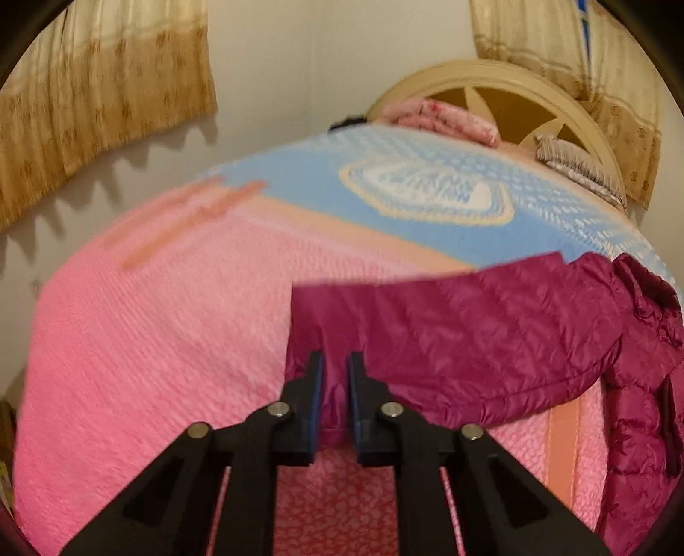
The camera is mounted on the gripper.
<question>What's nearer the camera in this picture, the pink bed located at (149, 342) or the spot at pixel (374, 394)?</question>
<answer>the spot at pixel (374, 394)</answer>
<question>depth from camera for the sleeve located at (449, 334)
Round it.</question>
<answer>~16 centimetres</answer>
<question>Which has the lower depth value, the spot at pixel (172, 347) or the spot at pixel (428, 202)?</question>
<answer>the spot at pixel (172, 347)</answer>
<question>What depth does the camera see the spot at pixel (145, 226) at? Round it.</question>
<answer>~29 centimetres</answer>
